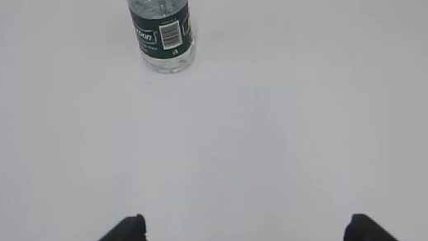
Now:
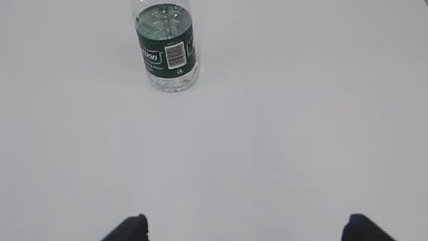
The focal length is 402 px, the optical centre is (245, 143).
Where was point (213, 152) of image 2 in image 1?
[210, 136]
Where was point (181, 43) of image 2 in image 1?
[177, 21]
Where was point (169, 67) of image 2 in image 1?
[164, 47]
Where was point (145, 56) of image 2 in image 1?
[139, 35]
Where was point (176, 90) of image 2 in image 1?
[172, 71]
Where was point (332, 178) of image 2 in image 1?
[332, 164]
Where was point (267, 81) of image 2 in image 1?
[266, 62]
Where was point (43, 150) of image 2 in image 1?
[35, 134]
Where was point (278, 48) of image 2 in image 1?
[277, 27]
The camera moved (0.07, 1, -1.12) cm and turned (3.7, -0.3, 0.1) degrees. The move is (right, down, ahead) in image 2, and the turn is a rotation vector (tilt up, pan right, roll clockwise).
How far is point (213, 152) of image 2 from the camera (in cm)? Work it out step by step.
Same point in image 1: (210, 136)
Lens distortion: small
Corrected for the turn = (210, 136) rotated by (-3.7, 0.3, -0.1) degrees = (212, 162)
Parallax in y = 162 − 152 = 10 px
Pixels from centre = 162 − 143 = 19 px
Depth = (focal length × move down − pixels from centre × move ahead) ÷ parallax = (402 × 1 − 19 × (-1.12)) ÷ 10 = (402 − (-21.28)) ÷ 10 = 423.28 ÷ 10 = 42.3 cm
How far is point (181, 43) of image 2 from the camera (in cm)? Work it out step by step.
Same point in image 1: (177, 21)
Lens distortion: small
Corrected for the turn = (177, 21) rotated by (-3.7, 0.3, -0.1) degrees = (180, 49)
Parallax in y = 49 − 43 = 6 px, too small to triangulate
Depth ≈ 41.8 cm
